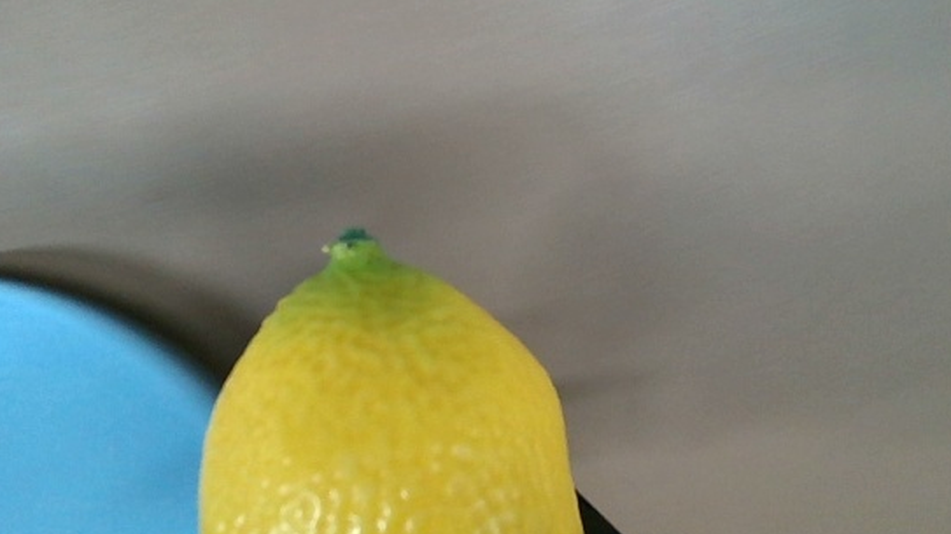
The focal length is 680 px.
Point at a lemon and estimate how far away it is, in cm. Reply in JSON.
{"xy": [387, 494], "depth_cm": 8.5}
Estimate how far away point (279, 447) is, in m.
0.09
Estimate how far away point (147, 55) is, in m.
0.19
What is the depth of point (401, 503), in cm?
8.5
